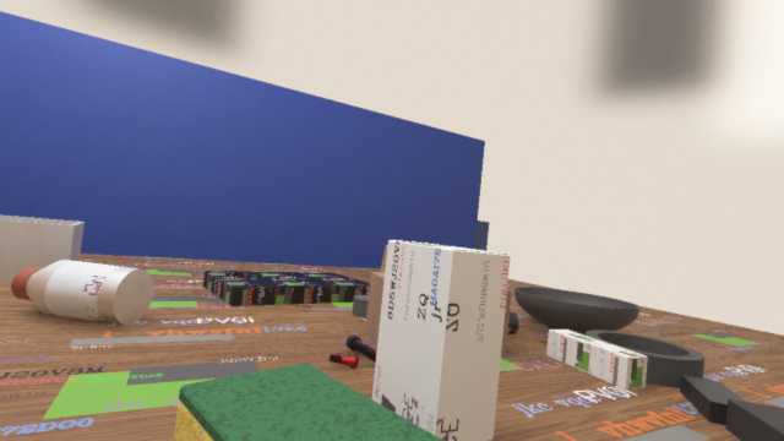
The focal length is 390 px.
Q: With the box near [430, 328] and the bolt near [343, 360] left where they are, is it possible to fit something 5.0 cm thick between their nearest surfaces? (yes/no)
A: yes
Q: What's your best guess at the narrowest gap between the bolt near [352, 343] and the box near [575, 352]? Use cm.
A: approx. 17.9 cm
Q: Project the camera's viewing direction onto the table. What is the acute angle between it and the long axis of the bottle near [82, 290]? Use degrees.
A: approx. 85°
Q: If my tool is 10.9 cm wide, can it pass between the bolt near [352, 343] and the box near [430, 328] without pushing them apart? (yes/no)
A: no
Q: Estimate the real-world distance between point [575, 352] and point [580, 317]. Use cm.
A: approx. 12.1 cm
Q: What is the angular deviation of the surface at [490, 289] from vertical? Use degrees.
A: approx. 0°
